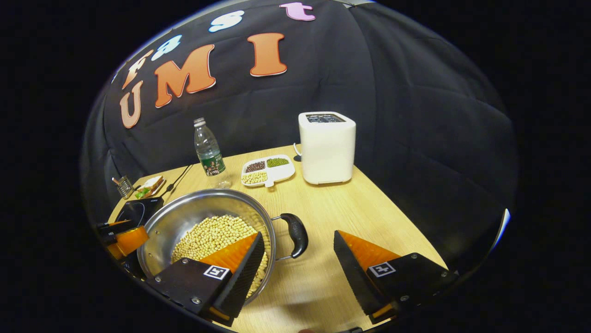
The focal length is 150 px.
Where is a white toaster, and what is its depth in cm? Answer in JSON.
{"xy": [327, 128], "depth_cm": 27.0}
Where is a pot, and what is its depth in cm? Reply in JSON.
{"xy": [204, 204], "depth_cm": 25.9}
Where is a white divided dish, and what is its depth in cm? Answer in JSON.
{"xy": [280, 172], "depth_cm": 40.0}
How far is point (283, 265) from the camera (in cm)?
18.1
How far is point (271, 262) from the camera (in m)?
0.12
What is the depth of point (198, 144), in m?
0.30
